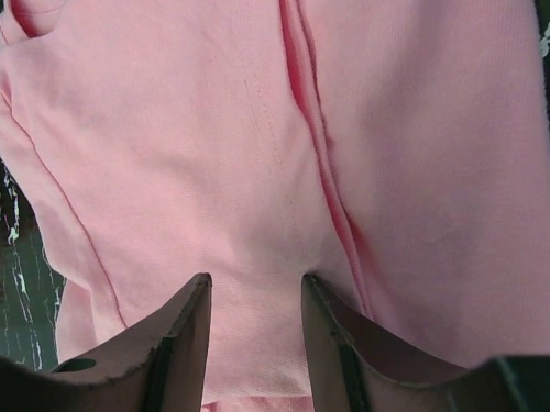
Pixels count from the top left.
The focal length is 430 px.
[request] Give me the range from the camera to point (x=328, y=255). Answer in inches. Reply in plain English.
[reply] Point (x=328, y=255) appears at a camera distance of 6.0 inches.
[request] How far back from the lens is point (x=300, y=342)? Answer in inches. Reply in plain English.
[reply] Point (x=300, y=342) is at a depth of 6.2 inches.
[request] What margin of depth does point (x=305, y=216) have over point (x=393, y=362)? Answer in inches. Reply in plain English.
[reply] Measured from the camera, point (x=305, y=216) sits behind point (x=393, y=362) by 3.2 inches.
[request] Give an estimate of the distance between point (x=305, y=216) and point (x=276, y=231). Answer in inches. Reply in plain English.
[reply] Measured in 3D, the distance from point (x=305, y=216) to point (x=276, y=231) is 0.5 inches.
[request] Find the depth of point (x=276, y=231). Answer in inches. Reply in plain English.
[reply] The camera sees point (x=276, y=231) at a depth of 6.3 inches.
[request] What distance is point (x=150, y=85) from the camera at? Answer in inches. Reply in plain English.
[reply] The estimated depth of point (x=150, y=85) from the camera is 7.3 inches.
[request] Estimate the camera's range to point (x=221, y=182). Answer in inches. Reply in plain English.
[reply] Point (x=221, y=182) lies at roughly 6.7 inches from the camera.
